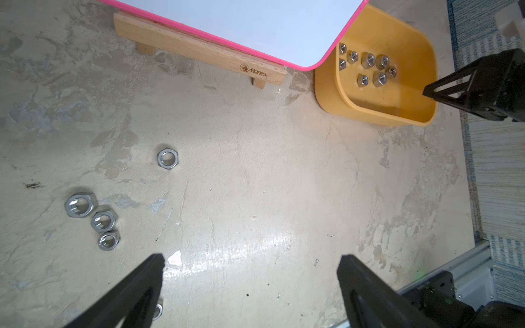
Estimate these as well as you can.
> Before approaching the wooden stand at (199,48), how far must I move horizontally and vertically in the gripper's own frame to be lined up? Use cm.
5.9 centimetres to the left, 9.8 centimetres up.
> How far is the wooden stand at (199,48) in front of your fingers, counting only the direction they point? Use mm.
166 millimetres.
